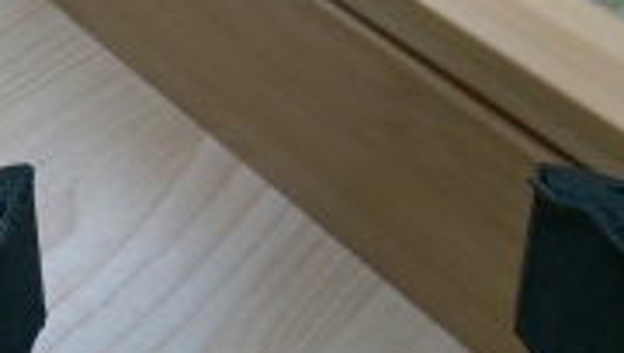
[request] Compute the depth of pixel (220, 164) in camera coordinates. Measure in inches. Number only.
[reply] 8.8
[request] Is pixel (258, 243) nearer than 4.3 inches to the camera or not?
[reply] no
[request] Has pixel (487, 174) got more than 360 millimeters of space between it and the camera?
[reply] no
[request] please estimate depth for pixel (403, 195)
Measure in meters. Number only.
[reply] 0.181
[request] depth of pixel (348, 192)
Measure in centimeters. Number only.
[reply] 19.7
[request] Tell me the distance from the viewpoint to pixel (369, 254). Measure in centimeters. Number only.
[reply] 20.6
